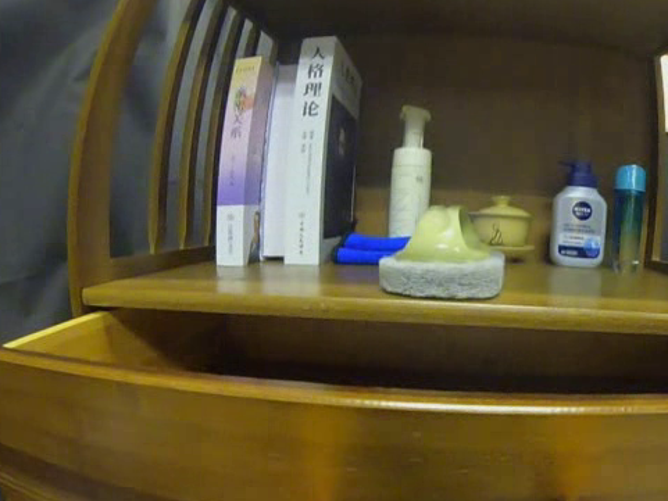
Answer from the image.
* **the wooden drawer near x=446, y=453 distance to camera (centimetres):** 11.9
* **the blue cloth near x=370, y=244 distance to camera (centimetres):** 42.8
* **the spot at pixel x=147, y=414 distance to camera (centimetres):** 14.5
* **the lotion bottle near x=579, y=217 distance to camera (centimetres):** 44.6
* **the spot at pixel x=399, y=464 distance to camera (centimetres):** 12.2
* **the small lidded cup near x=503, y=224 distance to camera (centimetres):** 46.4
